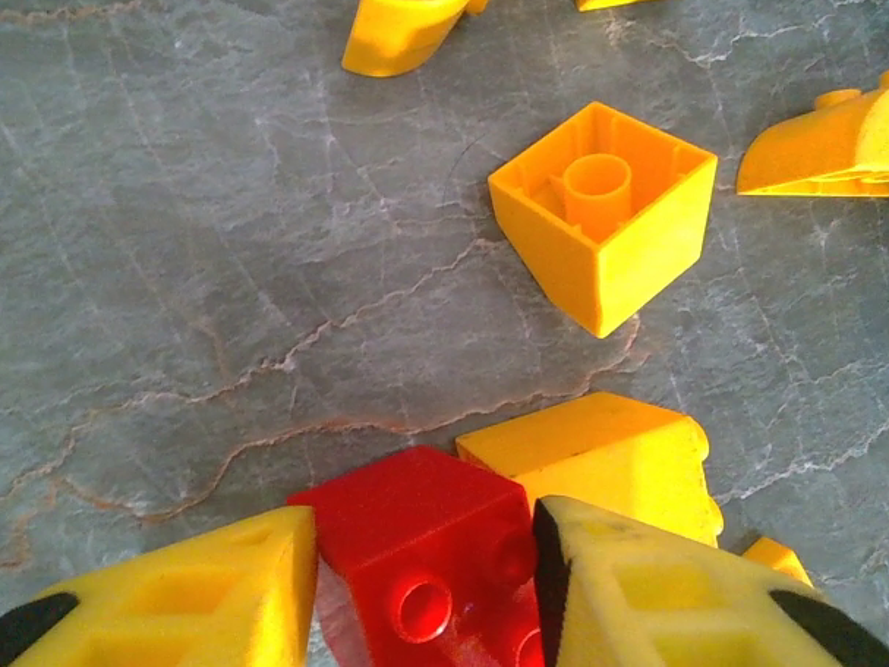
Operator: Would the red brick at (419,565) have to move leftward in the image to sit directly above or below the yellow sloped brick at (604,453)?
Robot: No
Operator: When the wrist drifts left in the image from above the red brick at (419,565), is it going toward or away from the upturned yellow cube at (604,213)?
Robot: Away from
Operator: Where would you grab the upturned yellow cube at (604,213), its left or right side, to pull it in toward the middle of the image?
Robot: Left
